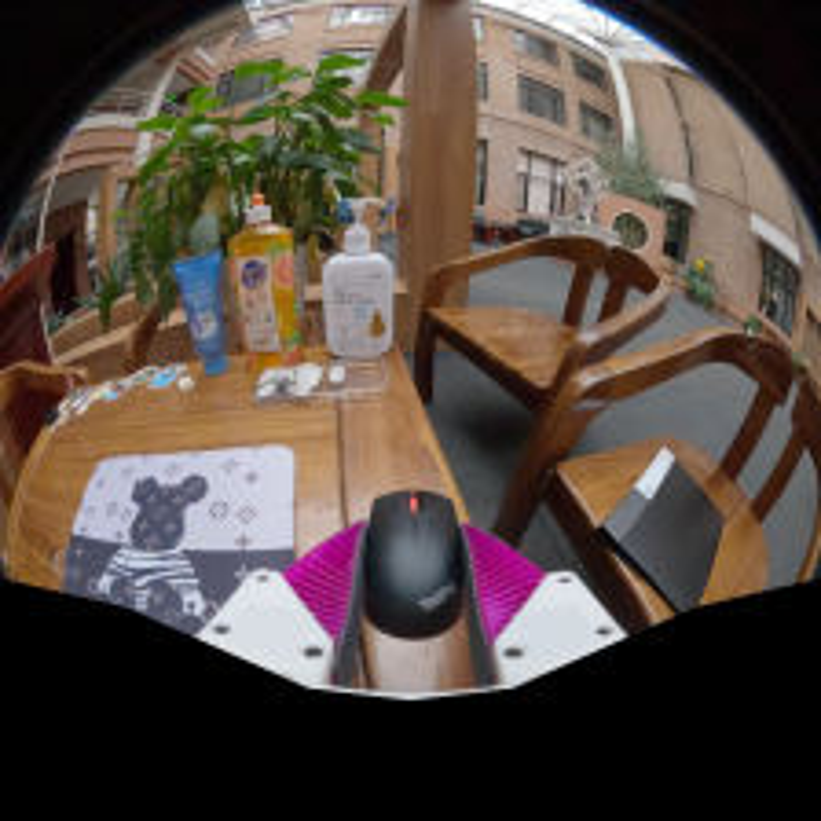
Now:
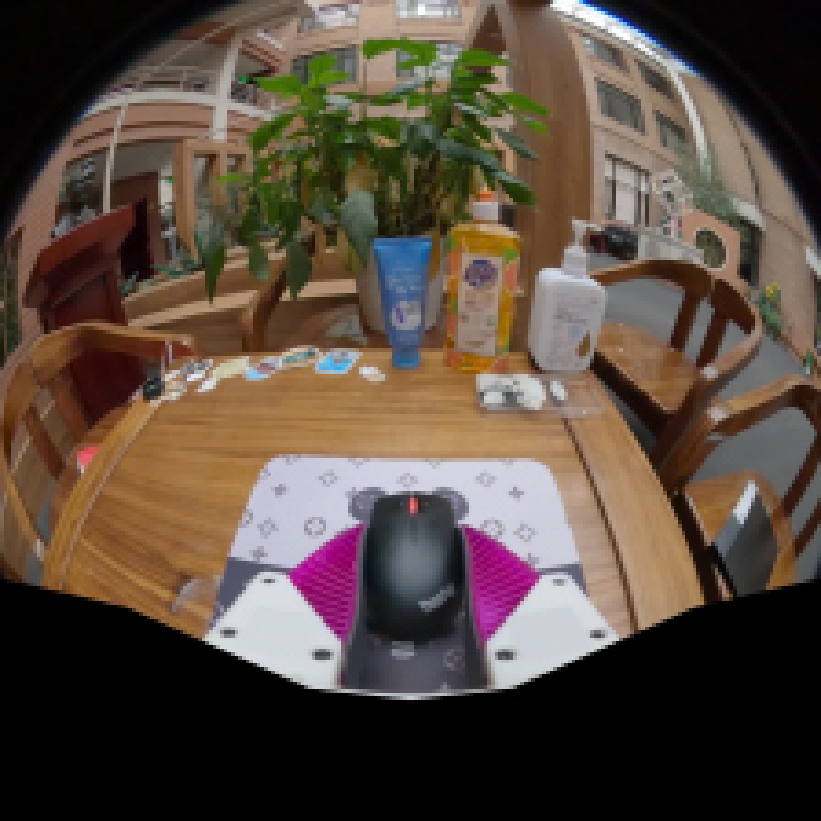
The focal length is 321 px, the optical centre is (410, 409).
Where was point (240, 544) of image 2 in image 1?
[76, 524]
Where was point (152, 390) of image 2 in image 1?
[51, 417]
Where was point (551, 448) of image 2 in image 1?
[308, 433]
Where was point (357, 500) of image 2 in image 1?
[137, 487]
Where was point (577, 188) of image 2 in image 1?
[458, 180]
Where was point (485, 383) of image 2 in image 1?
[266, 377]
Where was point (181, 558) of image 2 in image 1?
[53, 538]
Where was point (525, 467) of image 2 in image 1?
[271, 452]
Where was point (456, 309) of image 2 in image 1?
[241, 312]
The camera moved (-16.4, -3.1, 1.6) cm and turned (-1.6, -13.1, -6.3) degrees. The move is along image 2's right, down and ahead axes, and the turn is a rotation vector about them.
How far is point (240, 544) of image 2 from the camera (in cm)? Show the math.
In image 1: (76, 524)
Lens distortion: too large to triangulate
Depth ~ 20.4 cm
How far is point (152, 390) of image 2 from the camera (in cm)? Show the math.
In image 1: (51, 417)
Lens distortion: too large to triangulate
Depth ~ 36.2 cm
